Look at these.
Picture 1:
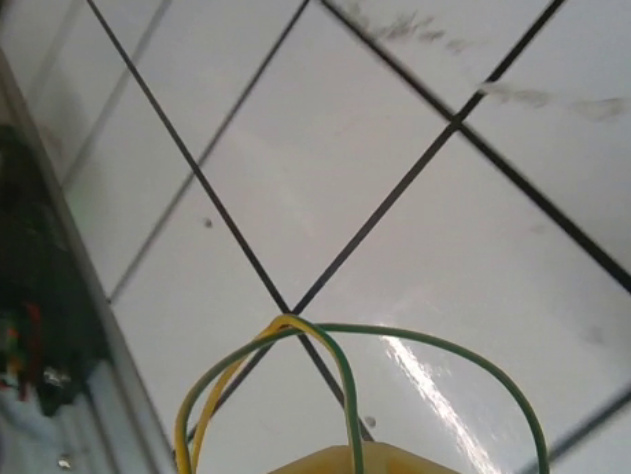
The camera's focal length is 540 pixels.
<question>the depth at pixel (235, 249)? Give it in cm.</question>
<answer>25.0 centimetres</answer>
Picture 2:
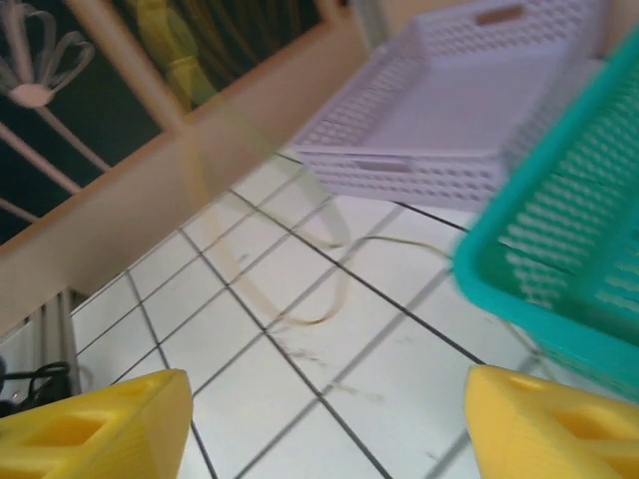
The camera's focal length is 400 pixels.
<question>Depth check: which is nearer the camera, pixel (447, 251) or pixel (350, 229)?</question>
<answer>pixel (447, 251)</answer>
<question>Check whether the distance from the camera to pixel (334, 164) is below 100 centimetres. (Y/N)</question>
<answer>Y</answer>
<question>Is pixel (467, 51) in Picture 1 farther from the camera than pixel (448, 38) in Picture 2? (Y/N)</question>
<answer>N</answer>
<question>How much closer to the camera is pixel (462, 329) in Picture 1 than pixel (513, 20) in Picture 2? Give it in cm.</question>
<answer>34.4 centimetres</answer>
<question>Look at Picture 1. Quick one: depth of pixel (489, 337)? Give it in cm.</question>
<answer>16.7 centimetres</answer>
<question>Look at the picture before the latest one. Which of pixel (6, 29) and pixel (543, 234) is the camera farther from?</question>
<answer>pixel (6, 29)</answer>
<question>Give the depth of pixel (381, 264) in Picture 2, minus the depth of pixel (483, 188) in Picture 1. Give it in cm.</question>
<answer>20.8 centimetres</answer>
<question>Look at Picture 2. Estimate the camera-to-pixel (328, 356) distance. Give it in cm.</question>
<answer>33.6 centimetres</answer>
